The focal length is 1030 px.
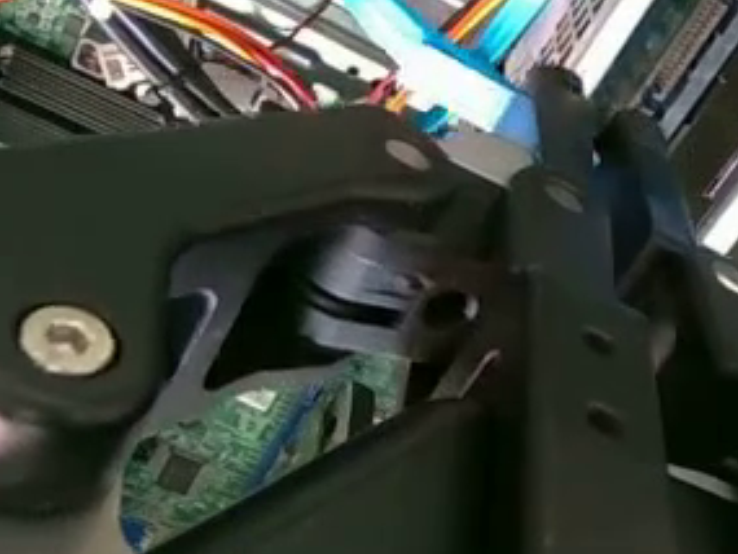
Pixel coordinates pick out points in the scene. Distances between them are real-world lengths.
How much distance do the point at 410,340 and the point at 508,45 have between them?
155 mm

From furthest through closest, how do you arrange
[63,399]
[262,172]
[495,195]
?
[495,195]
[262,172]
[63,399]

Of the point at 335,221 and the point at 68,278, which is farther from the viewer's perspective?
the point at 335,221

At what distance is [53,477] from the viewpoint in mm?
73

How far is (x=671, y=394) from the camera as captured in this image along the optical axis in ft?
0.368

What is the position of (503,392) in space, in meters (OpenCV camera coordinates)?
(0.012, 0.010, 0.090)

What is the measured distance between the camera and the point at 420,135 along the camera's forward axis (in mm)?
121

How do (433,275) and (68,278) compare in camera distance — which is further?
(433,275)

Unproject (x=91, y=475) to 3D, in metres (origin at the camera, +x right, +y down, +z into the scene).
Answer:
(-0.019, 0.013, 0.074)

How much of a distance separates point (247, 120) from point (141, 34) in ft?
0.529

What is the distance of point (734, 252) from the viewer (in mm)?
315

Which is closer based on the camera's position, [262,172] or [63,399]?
[63,399]

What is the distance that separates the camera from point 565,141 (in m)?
0.137

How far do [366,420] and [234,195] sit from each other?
271 mm

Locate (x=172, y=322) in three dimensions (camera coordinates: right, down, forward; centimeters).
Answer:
(-1.6, 0.4, 8.8)

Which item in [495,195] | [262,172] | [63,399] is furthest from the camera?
[495,195]

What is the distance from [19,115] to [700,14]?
0.242 meters

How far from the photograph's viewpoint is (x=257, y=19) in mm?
338

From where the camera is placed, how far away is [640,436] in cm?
8.4

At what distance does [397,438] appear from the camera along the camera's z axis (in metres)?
0.085

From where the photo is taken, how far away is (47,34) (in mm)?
335

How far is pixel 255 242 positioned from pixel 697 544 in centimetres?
4.8
